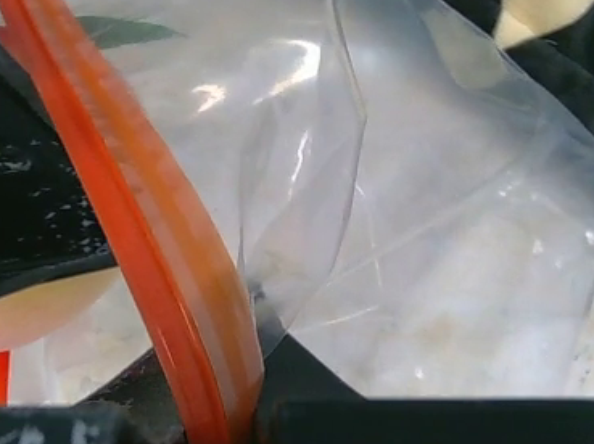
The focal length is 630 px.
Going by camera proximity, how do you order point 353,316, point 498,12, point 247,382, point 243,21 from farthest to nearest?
point 243,21, point 353,316, point 498,12, point 247,382

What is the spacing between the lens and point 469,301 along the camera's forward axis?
0.33 metres

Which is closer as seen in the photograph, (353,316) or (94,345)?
(94,345)

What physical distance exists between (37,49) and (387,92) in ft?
0.86

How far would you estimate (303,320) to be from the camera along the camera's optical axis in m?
0.32

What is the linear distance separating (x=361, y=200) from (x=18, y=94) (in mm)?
249

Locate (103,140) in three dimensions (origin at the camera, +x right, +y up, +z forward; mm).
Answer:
(-29, 12, 93)

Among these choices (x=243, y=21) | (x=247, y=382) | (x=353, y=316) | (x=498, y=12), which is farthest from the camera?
(x=243, y=21)

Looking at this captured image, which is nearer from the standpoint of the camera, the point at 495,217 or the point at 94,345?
the point at 94,345

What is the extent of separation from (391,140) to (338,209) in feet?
0.16

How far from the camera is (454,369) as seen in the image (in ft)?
1.06

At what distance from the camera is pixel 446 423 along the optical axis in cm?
3.5

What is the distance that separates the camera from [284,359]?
0.10 meters

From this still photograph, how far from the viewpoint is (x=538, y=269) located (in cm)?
34.2

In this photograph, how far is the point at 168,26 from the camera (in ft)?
1.11

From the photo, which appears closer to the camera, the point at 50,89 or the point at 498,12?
the point at 50,89

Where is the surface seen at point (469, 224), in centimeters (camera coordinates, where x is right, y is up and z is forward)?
(8.9, -0.1, 33.6)

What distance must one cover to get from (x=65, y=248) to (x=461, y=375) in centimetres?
25.5

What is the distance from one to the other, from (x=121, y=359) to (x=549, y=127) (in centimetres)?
23.6

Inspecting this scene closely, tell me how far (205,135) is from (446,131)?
0.13 meters

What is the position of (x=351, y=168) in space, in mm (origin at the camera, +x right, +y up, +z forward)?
(28, 29, 336)

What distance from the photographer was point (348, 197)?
33.2 centimetres

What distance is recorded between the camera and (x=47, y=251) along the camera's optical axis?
109mm
